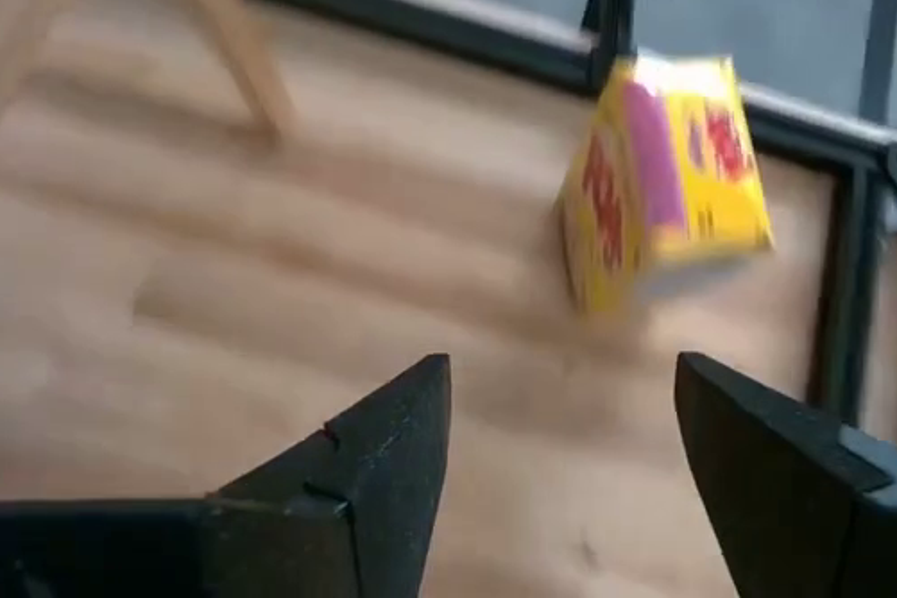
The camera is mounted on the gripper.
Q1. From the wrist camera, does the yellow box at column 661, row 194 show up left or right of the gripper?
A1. right

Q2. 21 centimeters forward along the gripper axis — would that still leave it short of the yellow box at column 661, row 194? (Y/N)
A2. N.

